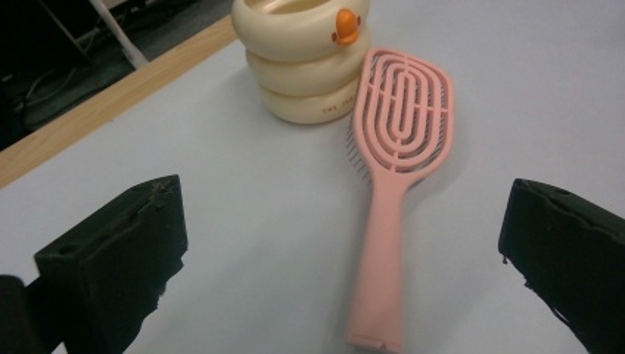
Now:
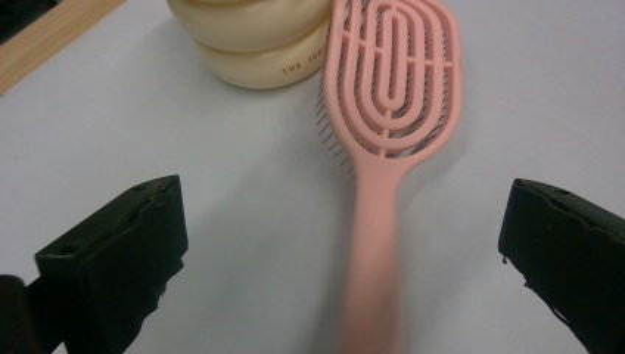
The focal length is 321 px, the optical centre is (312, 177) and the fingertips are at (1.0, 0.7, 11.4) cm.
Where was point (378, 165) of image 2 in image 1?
[389, 177]
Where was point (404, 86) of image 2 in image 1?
[411, 123]
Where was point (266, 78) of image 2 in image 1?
[309, 116]
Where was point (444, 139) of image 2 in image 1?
[440, 161]
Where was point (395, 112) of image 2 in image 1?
[404, 141]
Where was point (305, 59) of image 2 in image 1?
[340, 103]
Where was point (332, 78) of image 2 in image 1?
[359, 116]
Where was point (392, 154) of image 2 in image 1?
[401, 170]
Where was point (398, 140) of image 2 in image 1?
[405, 160]
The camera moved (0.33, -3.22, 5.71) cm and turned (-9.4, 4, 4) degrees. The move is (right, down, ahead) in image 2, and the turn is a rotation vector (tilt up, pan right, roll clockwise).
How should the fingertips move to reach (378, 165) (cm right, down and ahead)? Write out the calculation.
Same point in image 1: (389, 177)
Lens distortion: small
With the camera's turn undone = (389, 177) rotated by (9.4, -4, -4) degrees = (365, 120)
Shift in y = 120 - 165 = -45 px
Pixels from centre = 120 - 177 = -57 px
Depth = (focal length * move down - pixels from centre * move ahead) / shift = (321 * (-3.22) - (-57) * 5.71) / (-45) = (-1033.62 - (-325.47)) / (-45) = -708.15 / (-45) = 15.7 cm
Right of the camera = (x - centre x) * depth / focal length = (378 - 312) * 15.7 / 321 = 3.2 cm
Down from the camera = (y - centre y) * depth / focal length = (165 - 177) * 15.7 / 321 = -0.6 cm
From the fingertips = (right, down, depth) - fingertips = (3.2, -0.6, 15.7) - (1.0, 0.7, 11.4) = (2.2, -1.3, 4.3) cm
Is that point where the fingertips would close? no
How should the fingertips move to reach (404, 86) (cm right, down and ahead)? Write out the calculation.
Same point in image 1: (411, 123)
Lens distortion: small
With the camera's turn undone = (411, 123) rotated by (9.4, -4, -4) degrees = (385, 62)
Shift in y = 62 - 86 = -24 px
Pixels from centre = 62 - 177 = -115 px
Depth = (focal length * move down - pixels from centre * move ahead) / shift = (321 * (-3.22) - (-115) * 5.71) / (-24) = (-1033.62 - (-656.65)) / (-24) = -376.97 / (-24) = 15.7 cm
Right of the camera = (x - centre x) * depth / focal length = (404 - 312) * 15.7 / 321 = 4.5 cm
Down from the camera = (y - centre y) * depth / focal length = (86 - 177) * 15.7 / 321 = -4.5 cm
From the fingertips = (right, down, depth) - fingertips = (4.5, -4.5, 15.7) - (1.0, 0.7, 11.4) = (3.5, -5.2, 4.3) cm
Is that point where the fingertips would close? no
